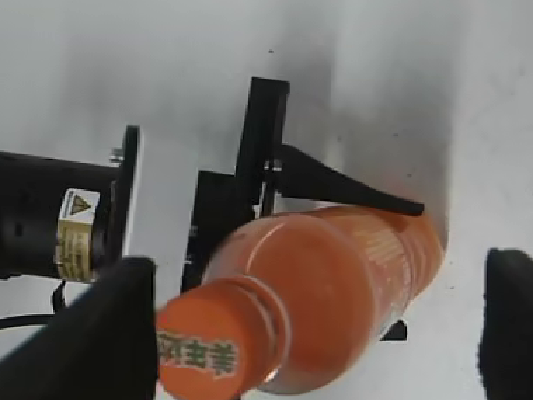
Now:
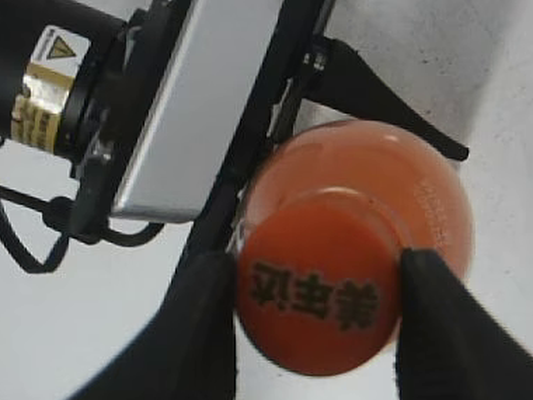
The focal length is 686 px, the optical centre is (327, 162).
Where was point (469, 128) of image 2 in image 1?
[447, 182]
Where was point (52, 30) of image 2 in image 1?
[71, 192]
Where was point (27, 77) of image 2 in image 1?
[59, 231]
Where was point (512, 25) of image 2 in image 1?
[461, 88]
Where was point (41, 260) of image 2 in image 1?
hidden
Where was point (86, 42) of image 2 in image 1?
[96, 195]
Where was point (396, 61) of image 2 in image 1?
[372, 140]
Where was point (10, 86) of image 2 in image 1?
[49, 240]
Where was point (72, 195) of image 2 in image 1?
hidden
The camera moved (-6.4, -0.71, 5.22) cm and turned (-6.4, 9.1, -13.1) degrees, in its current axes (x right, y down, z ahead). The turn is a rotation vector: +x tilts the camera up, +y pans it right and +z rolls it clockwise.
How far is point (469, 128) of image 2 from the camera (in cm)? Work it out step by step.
Match in image 1: (447, 182)
Lens distortion: small
With the camera's turn undone = (447, 182) rotated by (6.4, -9.1, 13.1) degrees = (339, 120)
Disparity in x = 339 - 469 = -130 px
Pixels from centre = 339 - 327 = 12 px
Depth = (focal length * move right - pixels from centre * move ahead) / disparity = (686 * (-6.4) - 12 * 5.22) / (-130) = (-4390.4 - 62.64) / (-130) = -4453.04 / (-130) = 34.3 cm
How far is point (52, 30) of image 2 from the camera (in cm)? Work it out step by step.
Match in image 1: (71, 192)
Lens distortion: small
With the camera's turn undone = (71, 192) rotated by (6.4, -9.1, 13.1) degrees = (-54, 38)
Disparity in x = -54 - 52 = -106 px
Pixels from centre = -54 - 327 = -381 px
Depth = (focal length * move right - pixels from centre * move ahead) / disparity = (686 * (-6.4) - (-381) * 5.22) / (-106) = (-4390.4 - (-1988.82)) / (-106) = -2401.58 / (-106) = 22.7 cm
